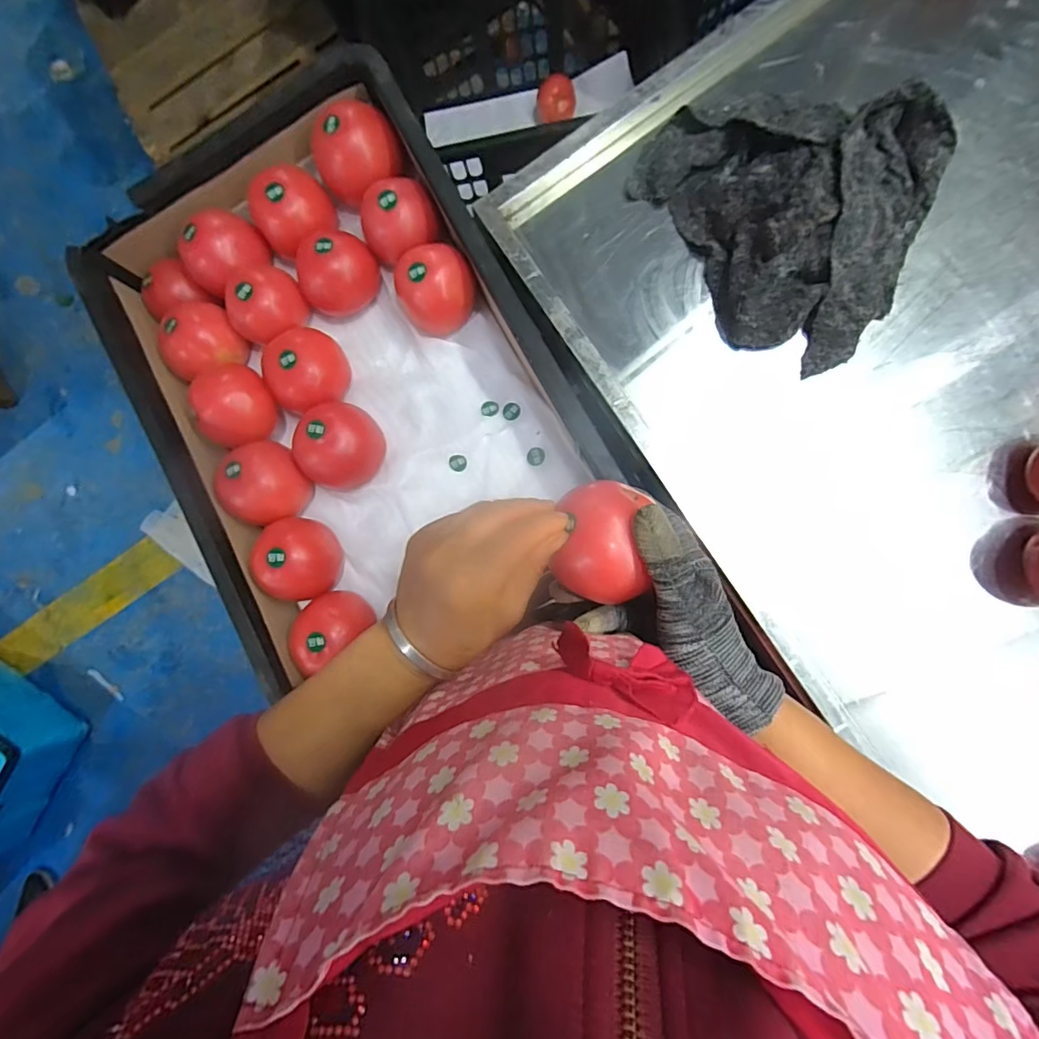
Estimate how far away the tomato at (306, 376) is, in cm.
45.7
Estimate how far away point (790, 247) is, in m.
0.386
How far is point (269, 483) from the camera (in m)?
0.426
